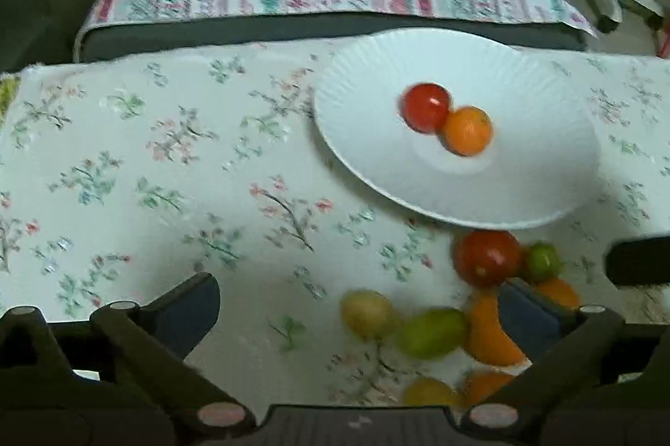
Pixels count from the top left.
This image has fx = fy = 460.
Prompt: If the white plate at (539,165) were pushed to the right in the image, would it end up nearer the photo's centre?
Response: No

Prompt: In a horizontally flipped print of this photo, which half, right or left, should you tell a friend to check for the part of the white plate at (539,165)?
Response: Left

